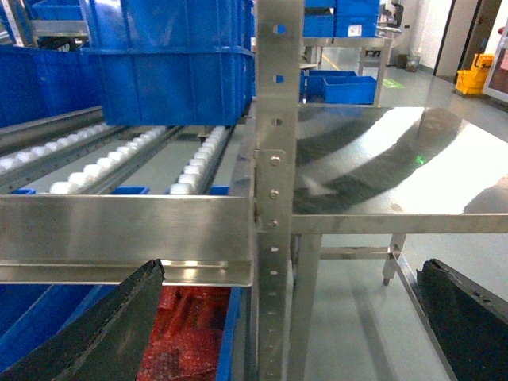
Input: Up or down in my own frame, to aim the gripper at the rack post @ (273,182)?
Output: Down
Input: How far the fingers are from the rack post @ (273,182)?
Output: Approximately 0.314 meters
